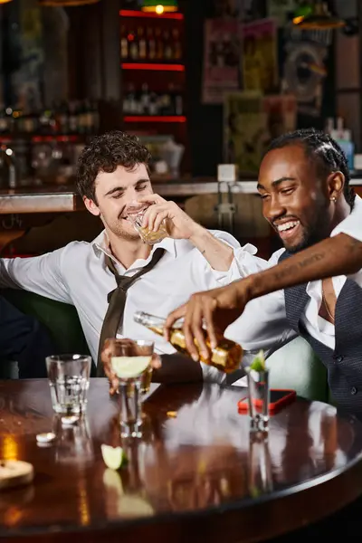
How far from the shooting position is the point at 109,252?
9.82 ft

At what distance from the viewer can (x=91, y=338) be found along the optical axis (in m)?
3.00

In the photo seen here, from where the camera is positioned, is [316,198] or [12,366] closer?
[316,198]

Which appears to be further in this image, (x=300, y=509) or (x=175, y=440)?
(x=175, y=440)

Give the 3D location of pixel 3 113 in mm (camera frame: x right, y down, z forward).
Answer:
(-1432, -1272, 7387)

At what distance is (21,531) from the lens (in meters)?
1.29

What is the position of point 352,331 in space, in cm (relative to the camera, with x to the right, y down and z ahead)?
(43, 15, 232)

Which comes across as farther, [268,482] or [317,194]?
[317,194]

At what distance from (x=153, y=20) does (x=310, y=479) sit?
24.1ft

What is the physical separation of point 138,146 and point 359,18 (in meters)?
6.68

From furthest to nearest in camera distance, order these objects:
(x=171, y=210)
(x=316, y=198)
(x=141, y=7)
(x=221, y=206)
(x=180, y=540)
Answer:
(x=141, y=7)
(x=221, y=206)
(x=171, y=210)
(x=316, y=198)
(x=180, y=540)

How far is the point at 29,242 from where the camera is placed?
14.0 feet

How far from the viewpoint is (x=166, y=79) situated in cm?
842

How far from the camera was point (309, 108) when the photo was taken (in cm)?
940

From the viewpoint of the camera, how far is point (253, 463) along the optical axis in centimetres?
156

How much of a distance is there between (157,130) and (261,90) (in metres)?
1.44

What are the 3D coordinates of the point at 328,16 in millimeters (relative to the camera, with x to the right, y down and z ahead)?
(1182, -2035, 7328)

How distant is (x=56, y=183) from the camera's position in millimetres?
6719

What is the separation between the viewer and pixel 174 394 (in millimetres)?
2119

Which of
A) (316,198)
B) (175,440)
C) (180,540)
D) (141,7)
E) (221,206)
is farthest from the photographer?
(141,7)

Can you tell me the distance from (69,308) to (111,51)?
5.16m

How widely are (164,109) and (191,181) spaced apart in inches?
114

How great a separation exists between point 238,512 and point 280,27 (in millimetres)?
8489
